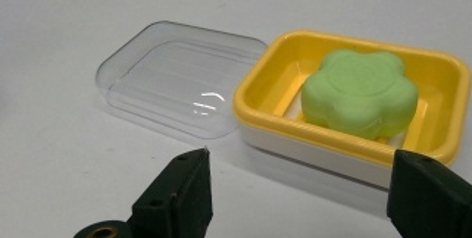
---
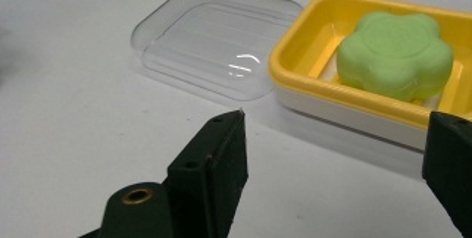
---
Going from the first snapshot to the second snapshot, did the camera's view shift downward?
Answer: yes
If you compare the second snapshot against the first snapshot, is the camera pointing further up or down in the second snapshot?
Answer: down
